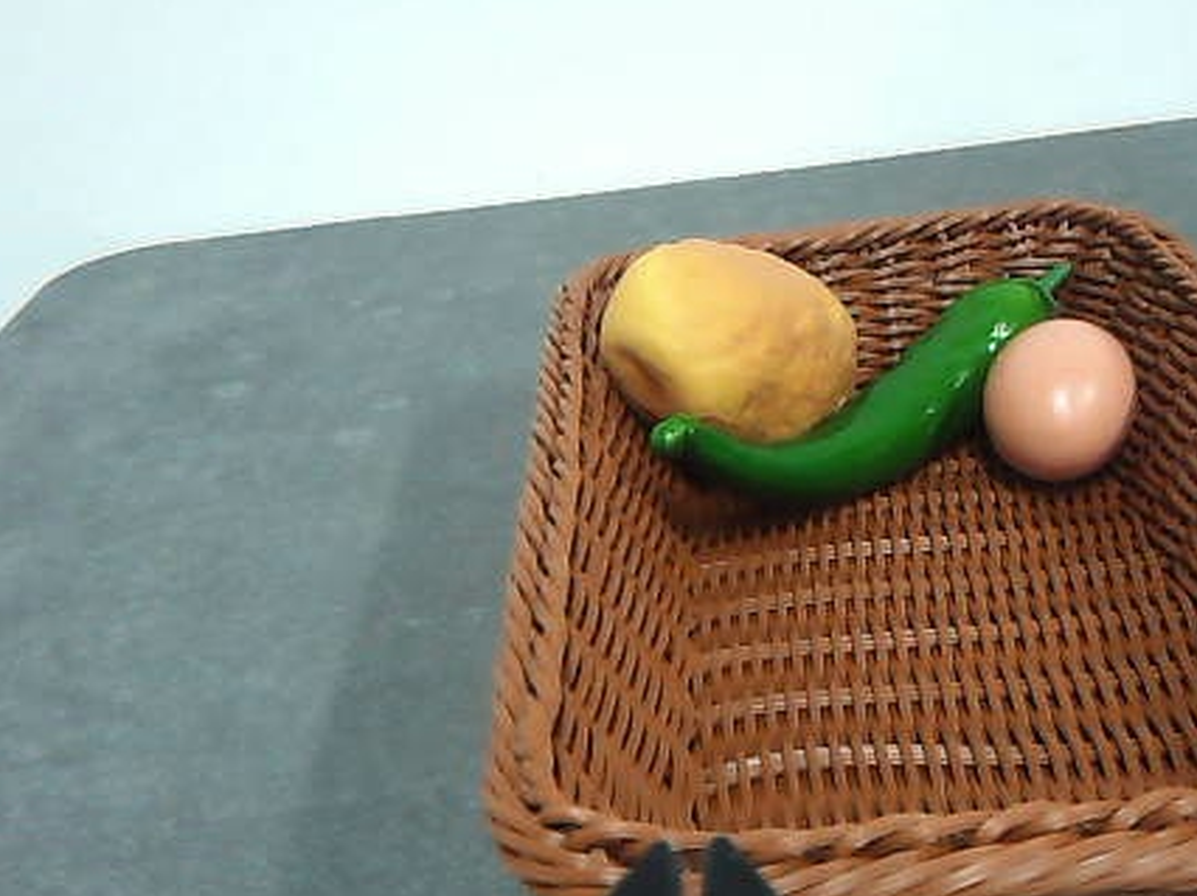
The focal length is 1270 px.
**Guess how far the brown woven wicker basket is from the lens. (Unit: metres) Leave out the unit.**
0.298

**Set the gripper width for the pale brown egg: how wide is it, in metres? Leave out the unit.**
0.041

